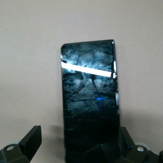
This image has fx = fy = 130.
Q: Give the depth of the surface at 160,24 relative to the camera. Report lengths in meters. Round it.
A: 0.17 m.
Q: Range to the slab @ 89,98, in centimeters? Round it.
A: 17 cm.
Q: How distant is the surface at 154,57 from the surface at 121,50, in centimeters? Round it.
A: 5 cm.
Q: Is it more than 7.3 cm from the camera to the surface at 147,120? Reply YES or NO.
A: YES.
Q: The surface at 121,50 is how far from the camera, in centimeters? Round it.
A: 17 cm.
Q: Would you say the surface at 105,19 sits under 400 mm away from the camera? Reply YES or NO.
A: YES.
